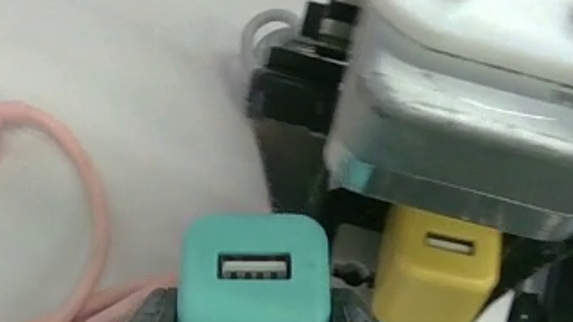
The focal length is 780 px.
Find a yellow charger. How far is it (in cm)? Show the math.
Position in the image: (441, 251)
Edge pixels: (379, 270), (485, 296)
Apparent span = √((485 − 379)² + (296 − 270)²) = 109 px
True span ≈ 2.7 cm
Depth = focal length × true span / apparent span = 780 × 2.7 / 109 = 19.3 cm
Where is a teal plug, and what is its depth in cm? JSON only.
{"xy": [256, 287], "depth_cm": 12.8}
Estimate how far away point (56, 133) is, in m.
0.366
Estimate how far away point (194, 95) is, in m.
0.415
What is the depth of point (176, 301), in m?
0.135
